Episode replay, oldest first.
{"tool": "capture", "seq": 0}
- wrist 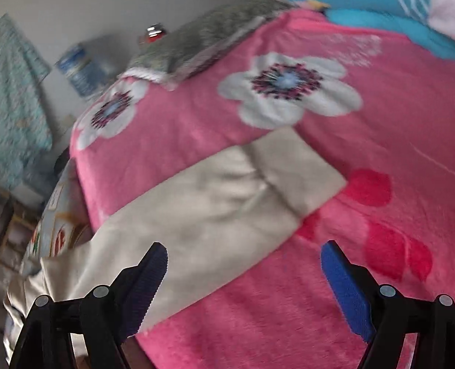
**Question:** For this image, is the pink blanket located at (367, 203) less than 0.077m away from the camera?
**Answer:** no

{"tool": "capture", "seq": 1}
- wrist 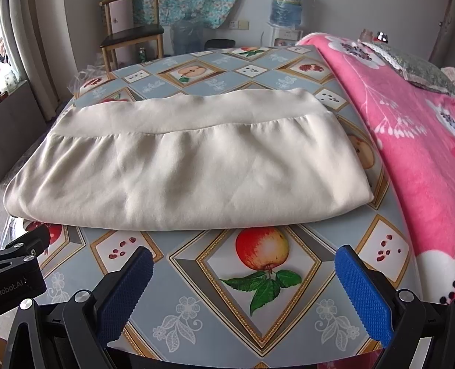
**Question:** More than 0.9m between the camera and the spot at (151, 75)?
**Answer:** no

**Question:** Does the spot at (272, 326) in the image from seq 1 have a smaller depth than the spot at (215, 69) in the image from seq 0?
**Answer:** yes

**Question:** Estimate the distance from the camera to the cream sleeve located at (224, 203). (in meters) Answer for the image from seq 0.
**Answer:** 0.240

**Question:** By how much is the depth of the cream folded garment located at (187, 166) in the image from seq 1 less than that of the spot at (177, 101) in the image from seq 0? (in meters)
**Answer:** 0.148

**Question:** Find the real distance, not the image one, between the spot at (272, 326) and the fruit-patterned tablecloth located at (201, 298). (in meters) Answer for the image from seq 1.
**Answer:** 0.072

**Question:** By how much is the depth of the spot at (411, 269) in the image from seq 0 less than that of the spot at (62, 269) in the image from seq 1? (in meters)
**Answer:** 0.073

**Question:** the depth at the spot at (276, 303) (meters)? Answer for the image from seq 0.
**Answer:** 0.172

